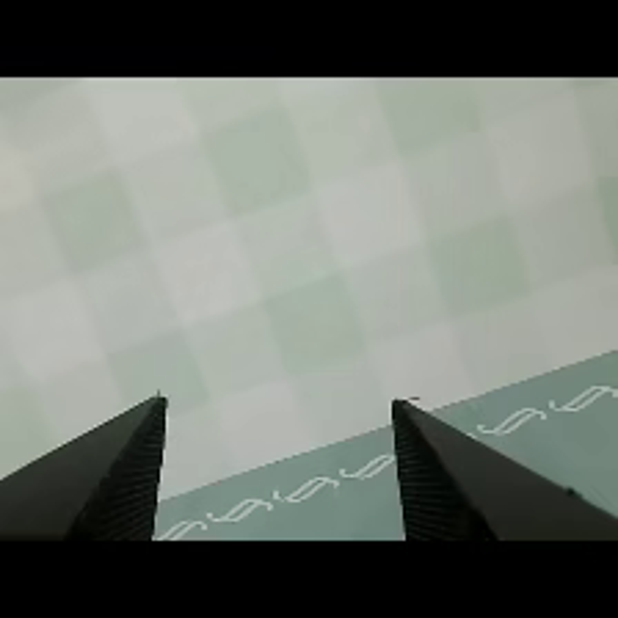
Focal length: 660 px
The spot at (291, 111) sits 28.7 cm from the camera.
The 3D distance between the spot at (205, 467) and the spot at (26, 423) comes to 8.9 cm.
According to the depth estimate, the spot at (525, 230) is 29.8 cm from the camera.
